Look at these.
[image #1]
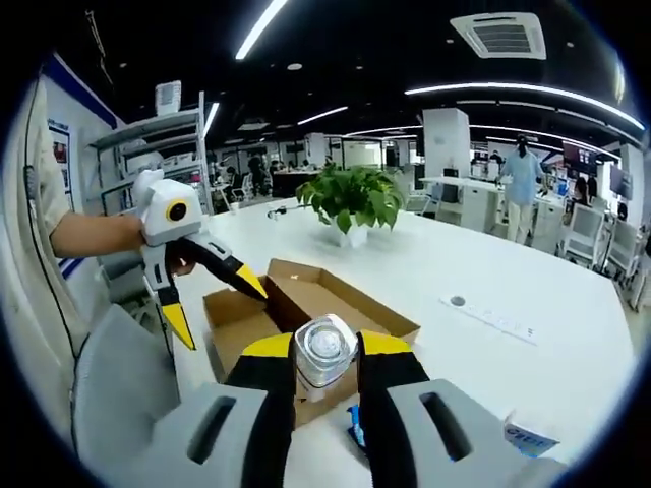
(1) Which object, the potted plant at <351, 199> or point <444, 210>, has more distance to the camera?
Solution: point <444, 210>
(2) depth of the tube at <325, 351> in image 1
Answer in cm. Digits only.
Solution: 9.5
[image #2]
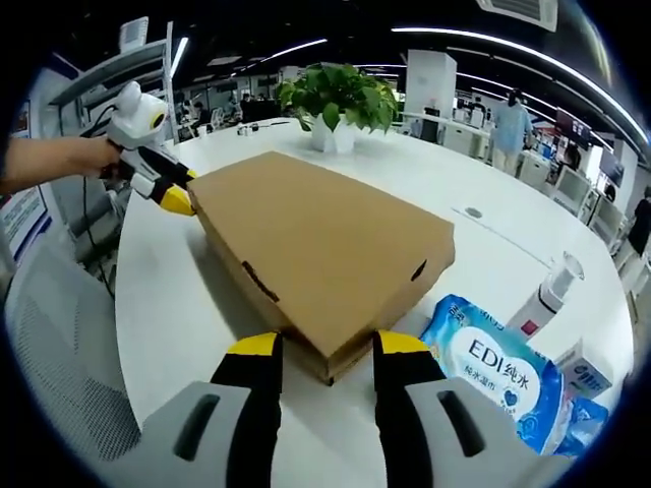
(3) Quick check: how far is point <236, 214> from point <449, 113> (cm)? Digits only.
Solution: 595.0
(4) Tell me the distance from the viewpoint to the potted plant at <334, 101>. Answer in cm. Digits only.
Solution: 48.7
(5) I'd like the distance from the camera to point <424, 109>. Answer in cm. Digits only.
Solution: 393.3
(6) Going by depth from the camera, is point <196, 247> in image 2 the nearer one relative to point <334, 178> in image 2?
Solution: No
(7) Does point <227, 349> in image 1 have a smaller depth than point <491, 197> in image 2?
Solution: Yes
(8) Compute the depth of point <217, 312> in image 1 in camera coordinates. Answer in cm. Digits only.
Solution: 39.0
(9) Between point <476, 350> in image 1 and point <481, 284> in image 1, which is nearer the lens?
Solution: point <476, 350> in image 1
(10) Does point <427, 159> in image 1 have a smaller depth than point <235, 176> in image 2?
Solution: No
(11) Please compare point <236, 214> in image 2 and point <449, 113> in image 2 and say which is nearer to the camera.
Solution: point <236, 214> in image 2
